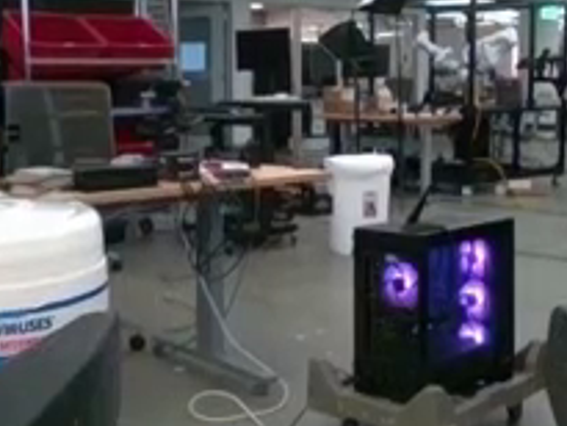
Is the distance from the camera to point (383, 313) smaller than the distance from the camera to point (244, 9)? Format: JSON
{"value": true}

Please report the distance between the lens and point (504, 42). [cm] Format: JSON
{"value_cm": 511}

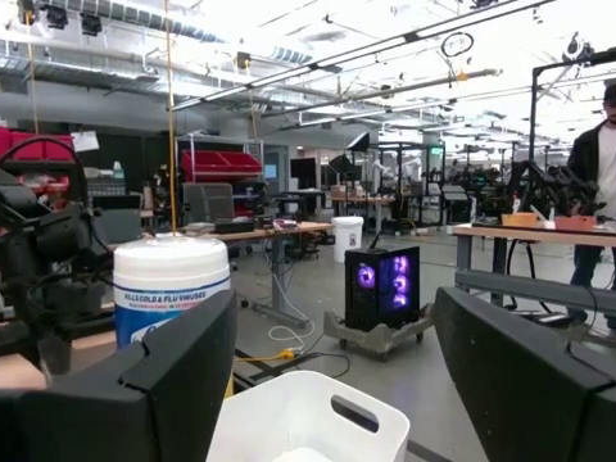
Is the distance from the camera to point (463, 350) smaller than the distance from the camera to point (470, 82)? Format: JSON
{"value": true}

Please report the distance between the lens and point (190, 411). [cm] Format: JSON
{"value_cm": 7}

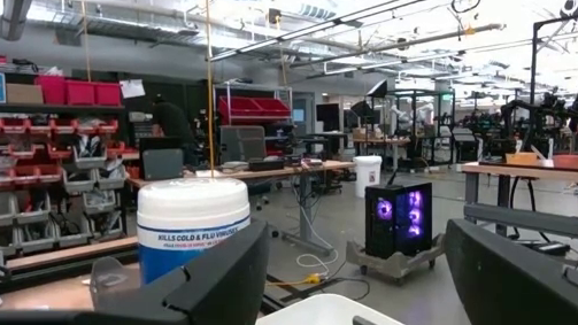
Is the distance from the camera to point (18, 244) smaller than the distance from the camera to point (229, 44)? Format: JSON
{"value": true}

Please report the distance between the lens and point (495, 253). [cm] Format: JSON
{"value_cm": 8}

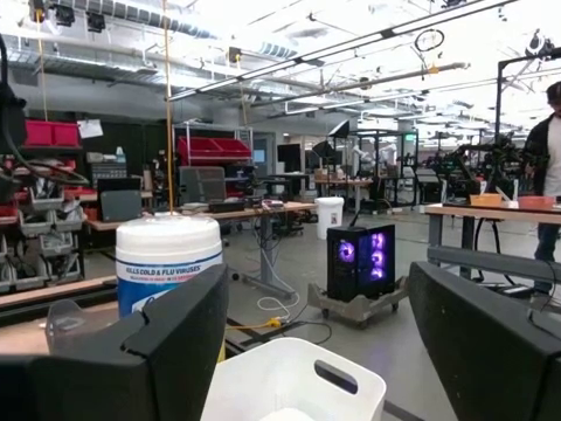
Is the distance from the camera to point (21, 232) smaller than the distance from the camera to point (354, 133)? Format: JSON
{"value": true}

Please report the distance between the lens and point (374, 69). [cm] Format: JSON
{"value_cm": 523}

